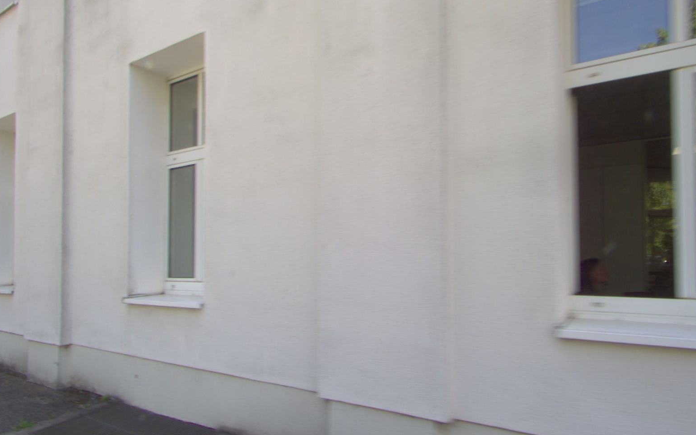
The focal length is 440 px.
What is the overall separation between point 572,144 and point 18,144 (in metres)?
6.57

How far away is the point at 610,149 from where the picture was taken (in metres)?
6.62

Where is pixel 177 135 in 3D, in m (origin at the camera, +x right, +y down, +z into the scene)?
(-1.87, -0.86, 5.02)

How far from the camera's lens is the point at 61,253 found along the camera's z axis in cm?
503

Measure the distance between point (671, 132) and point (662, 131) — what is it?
0.82 ft

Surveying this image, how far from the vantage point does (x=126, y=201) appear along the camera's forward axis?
4.55 m

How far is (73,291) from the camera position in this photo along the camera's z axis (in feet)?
16.5

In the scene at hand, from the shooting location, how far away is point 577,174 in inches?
98.2

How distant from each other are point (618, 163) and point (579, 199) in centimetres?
483

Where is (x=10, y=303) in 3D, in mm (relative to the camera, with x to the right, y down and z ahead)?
(-4401, 1087, 5919)

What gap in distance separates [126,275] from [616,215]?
628cm

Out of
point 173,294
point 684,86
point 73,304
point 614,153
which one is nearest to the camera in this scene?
point 684,86

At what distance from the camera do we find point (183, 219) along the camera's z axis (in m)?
5.02

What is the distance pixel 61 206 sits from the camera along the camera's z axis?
508cm

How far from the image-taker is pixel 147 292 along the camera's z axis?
15.1 feet

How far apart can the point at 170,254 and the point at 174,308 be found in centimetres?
98

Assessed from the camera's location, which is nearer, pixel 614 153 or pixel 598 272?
pixel 598 272

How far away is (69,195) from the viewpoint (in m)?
5.14

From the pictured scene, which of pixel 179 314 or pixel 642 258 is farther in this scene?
pixel 642 258

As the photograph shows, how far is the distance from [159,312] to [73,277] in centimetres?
165

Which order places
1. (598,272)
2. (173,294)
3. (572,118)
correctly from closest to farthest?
1. (572,118)
2. (598,272)
3. (173,294)

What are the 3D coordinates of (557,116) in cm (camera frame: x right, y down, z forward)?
(110, -51, 229)

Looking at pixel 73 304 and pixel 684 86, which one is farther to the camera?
pixel 73 304
